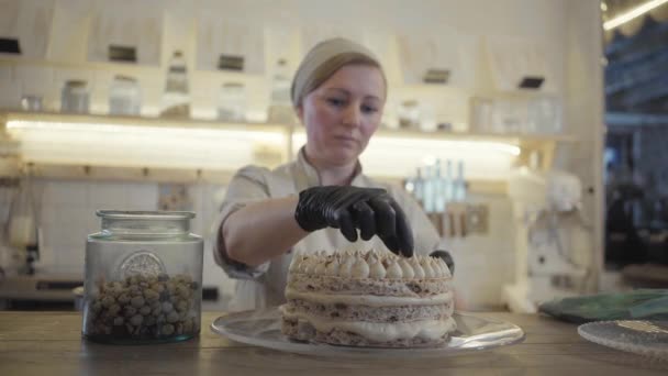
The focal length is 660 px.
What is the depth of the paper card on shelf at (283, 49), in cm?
327.3
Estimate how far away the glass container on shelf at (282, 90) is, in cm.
304.1
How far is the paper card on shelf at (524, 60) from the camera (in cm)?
335.2
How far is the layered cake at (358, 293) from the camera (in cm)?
89.4
